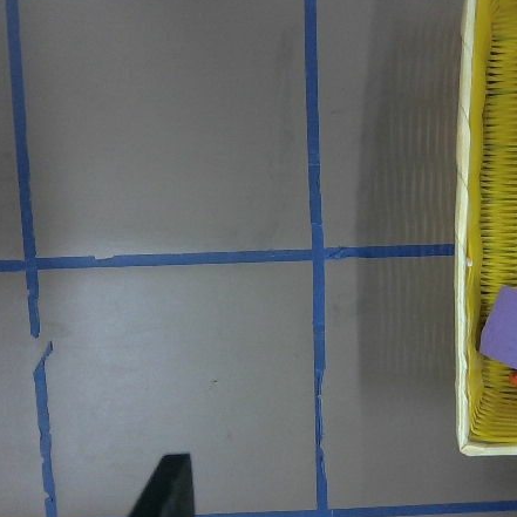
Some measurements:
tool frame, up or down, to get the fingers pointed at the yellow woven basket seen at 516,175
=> Up.
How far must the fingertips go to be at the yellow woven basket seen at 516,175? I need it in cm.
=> Roughly 36 cm.
